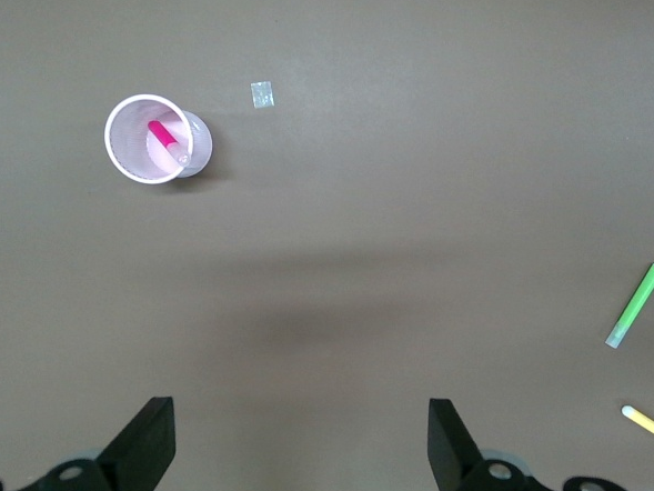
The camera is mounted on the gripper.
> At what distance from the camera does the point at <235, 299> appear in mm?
582
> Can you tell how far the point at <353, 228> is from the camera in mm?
565
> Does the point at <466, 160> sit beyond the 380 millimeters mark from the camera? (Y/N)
Y
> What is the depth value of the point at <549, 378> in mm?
612
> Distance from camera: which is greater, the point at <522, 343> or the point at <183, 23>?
point at <522, 343>
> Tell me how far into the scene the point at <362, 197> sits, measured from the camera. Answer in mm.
557
